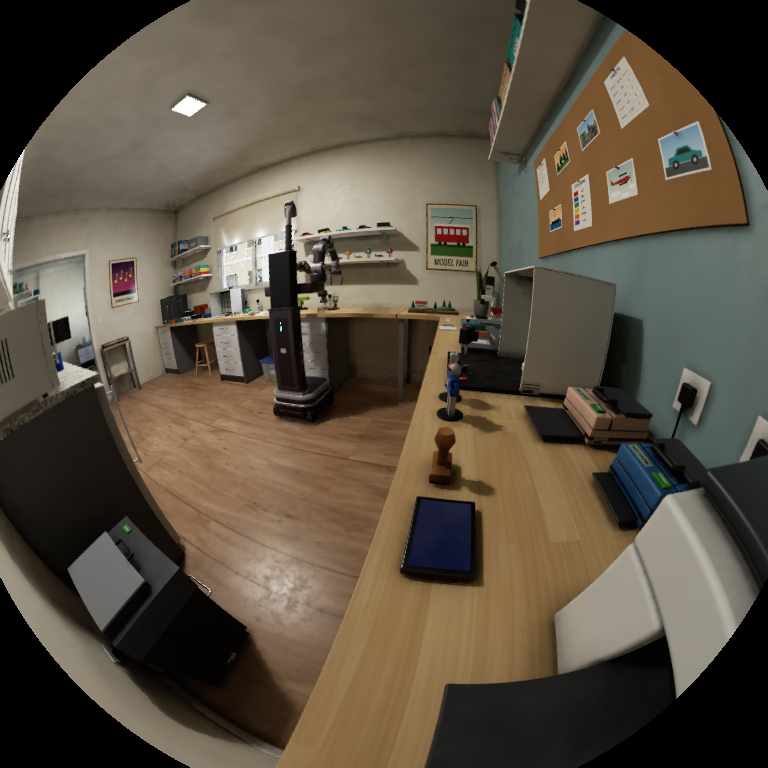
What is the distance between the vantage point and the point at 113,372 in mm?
2247

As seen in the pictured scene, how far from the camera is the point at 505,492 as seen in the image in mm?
288

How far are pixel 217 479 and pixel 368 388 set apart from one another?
5.606 feet

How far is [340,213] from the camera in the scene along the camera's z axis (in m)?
2.319

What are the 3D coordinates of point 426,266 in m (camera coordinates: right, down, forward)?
(0.416, -1.150, 2.337)

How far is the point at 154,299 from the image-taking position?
2.805 metres

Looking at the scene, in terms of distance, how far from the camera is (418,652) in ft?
0.397

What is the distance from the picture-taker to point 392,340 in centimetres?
271.6

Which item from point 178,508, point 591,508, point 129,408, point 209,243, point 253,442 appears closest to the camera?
point 591,508

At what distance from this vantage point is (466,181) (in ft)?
6.269

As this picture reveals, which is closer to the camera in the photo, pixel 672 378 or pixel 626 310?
pixel 672 378

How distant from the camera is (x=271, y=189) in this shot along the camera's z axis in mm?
2333

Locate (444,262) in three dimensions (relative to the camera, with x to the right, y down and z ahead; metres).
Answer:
(0.587, -1.179, 2.280)

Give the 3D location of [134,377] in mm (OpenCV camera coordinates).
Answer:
(-3787, -99, 2633)

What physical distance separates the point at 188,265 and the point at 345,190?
9.239 ft

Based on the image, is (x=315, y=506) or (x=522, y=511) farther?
(x=315, y=506)

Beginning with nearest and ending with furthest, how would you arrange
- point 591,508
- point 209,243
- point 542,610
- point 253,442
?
point 542,610, point 591,508, point 253,442, point 209,243

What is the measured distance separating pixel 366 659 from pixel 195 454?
1.967 metres

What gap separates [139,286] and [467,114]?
468.0 centimetres

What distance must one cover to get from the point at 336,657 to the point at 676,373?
2.260ft

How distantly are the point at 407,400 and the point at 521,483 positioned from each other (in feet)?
6.891

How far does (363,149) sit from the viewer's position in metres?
1.971

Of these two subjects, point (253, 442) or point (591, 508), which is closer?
point (591, 508)
